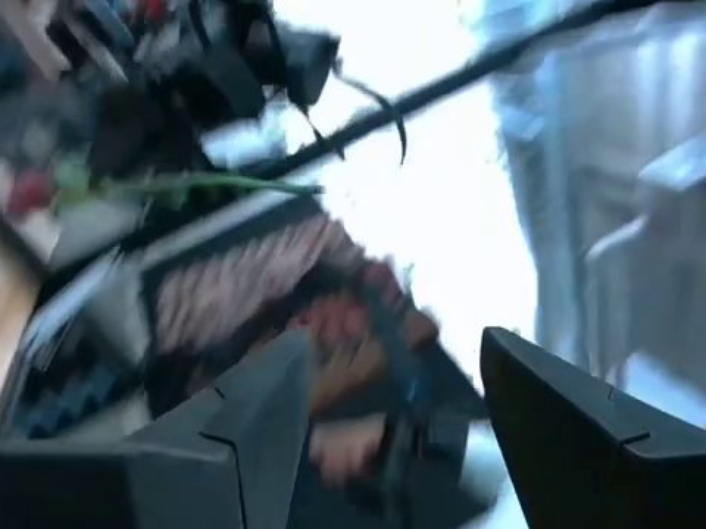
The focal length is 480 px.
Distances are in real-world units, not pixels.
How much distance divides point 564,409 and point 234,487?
0.158 ft

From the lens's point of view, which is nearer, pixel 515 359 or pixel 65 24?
pixel 515 359

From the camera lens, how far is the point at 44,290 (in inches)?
26.89

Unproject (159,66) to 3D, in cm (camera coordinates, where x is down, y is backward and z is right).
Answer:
(-14.7, -35.5, -14.4)

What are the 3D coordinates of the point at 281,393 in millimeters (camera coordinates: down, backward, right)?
(20, -75, -11)

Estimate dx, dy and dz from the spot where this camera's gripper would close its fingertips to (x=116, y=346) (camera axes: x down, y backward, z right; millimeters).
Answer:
(113, -665, -395)

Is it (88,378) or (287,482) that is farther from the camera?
(88,378)

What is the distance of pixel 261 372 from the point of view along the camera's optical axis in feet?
0.26

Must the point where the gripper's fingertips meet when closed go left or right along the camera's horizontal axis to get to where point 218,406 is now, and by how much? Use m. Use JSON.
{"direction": "left", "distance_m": 0.030}

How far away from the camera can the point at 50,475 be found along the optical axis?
0.111 ft

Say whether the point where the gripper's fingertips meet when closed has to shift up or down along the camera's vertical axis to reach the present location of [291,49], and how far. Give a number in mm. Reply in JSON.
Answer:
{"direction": "up", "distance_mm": 198}

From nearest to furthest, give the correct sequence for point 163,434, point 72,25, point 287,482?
point 163,434, point 287,482, point 72,25

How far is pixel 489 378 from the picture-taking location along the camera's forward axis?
0.10 m

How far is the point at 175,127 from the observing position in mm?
371

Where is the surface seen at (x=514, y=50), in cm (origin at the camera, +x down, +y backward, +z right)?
(-33.7, -74.6, 25.4)

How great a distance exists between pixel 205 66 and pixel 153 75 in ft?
0.14

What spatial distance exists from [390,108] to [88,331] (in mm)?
587

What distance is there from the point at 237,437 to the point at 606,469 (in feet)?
0.16

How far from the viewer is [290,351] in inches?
3.45

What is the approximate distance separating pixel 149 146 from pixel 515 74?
23.85 inches

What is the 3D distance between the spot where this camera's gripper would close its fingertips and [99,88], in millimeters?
345

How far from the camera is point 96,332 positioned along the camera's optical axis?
0.75m

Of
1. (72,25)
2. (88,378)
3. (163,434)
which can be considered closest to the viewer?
(163,434)

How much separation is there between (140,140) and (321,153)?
1.359 ft

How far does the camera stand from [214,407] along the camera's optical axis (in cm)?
6.6

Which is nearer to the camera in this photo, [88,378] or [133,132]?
[133,132]

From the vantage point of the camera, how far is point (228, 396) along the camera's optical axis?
0.07 m
